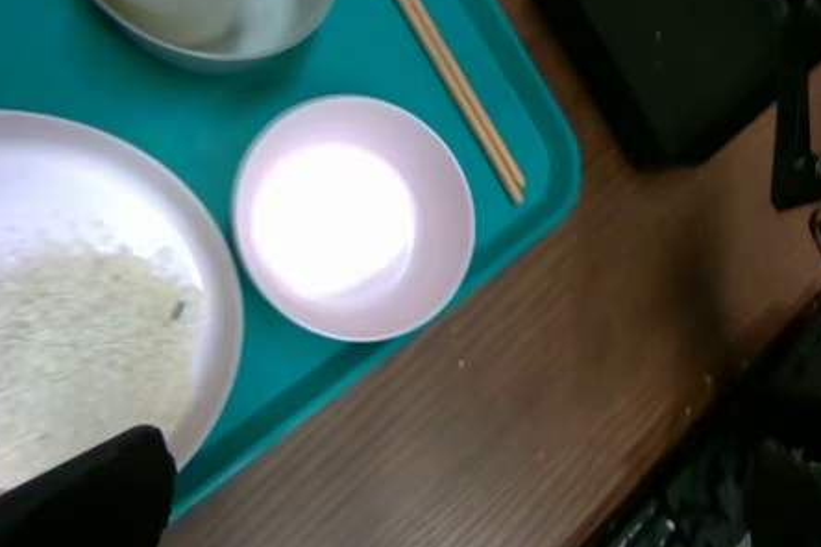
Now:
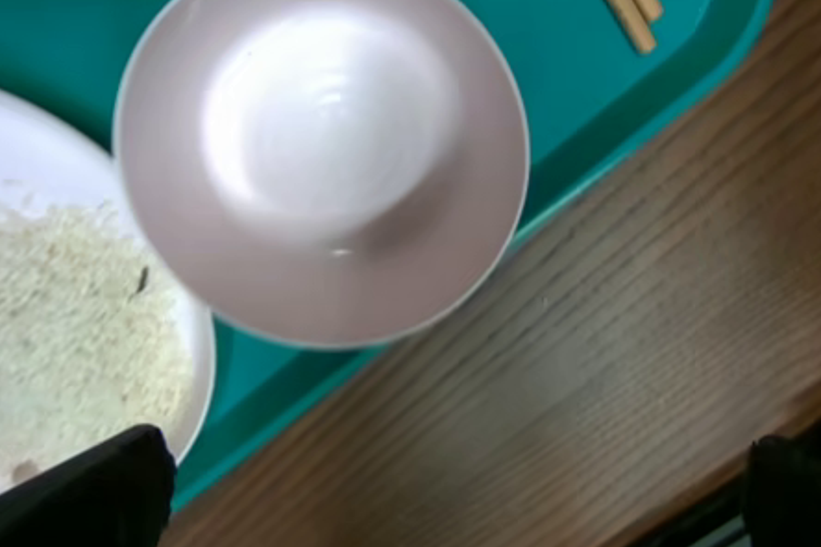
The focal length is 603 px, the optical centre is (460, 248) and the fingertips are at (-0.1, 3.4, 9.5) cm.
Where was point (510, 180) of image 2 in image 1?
[459, 251]
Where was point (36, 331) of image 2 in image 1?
[86, 336]
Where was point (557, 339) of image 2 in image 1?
[469, 397]
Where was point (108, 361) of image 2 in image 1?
[130, 376]
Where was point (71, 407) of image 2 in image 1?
[84, 417]
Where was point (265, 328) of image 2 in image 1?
[310, 323]
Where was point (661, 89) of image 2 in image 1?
[528, 223]
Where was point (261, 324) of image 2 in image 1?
[308, 320]
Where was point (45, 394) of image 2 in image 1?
[67, 399]
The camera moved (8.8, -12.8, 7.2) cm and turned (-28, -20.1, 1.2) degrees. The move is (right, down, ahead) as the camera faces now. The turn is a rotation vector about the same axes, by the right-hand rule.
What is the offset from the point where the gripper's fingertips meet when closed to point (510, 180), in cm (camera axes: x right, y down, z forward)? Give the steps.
Match in image 1: (459, 251)
Lens distortion: small
With the camera's turn undone = (459, 251) rotated by (28, 20.1, -1.2) degrees = (696, -87)
Shift in y = -87 - 180 = -267 px
Pixels from centre = -87 - 248 = -335 px
Depth = (focal length × move down - pixels from centre × move ahead) / shift = (603 × (-12.8) - (-335) × 7.2) / (-267) = (-7718.4 - (-2412)) / (-267) = -5306.4 / (-267) = 19.9 cm
Right of the camera = (x - centre x) × depth / focal length = (510 - 460) × 19.9 / 603 = 1.7 cm
Down from the camera = (y - centre y) × depth / focal length = (180 - 248) × 19.9 / 603 = -2.2 cm
From the fingertips = (right, down, depth) - fingertips = (1.7, -2.2, 19.9) - (-0.1, 3.4, 9.5) = (1.8, -5.6, 10.4) cm
Between the fingers? no
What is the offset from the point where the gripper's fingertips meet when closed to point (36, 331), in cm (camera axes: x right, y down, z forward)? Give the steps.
Match in image 1: (86, 336)
Lens distortion: small
With the camera's turn undone = (86, 336) rotated by (28, 20.1, -1.2) degrees = (327, 43)
Shift in x = 327 - 36 = 291 px
Pixels from centre = 327 - 460 = -133 px
Depth = (focal length × move right - pixels from centre × move ahead) / shift = (603 × 8.8 - (-133) × 7.2) / 291 = (5306.4 - (-957.6)) / 291 = 6264 / 291 = 21.5 cm
Right of the camera ≈ -15.3 cm
Down from the camera ≈ 3.0 cm
From the fingertips = (right, down, depth) - fingertips = (-15.3, 3.0, 21.5) - (-0.1, 3.4, 9.5) = (-15.2, -0.4, 12.0) cm
Between the fingers? no
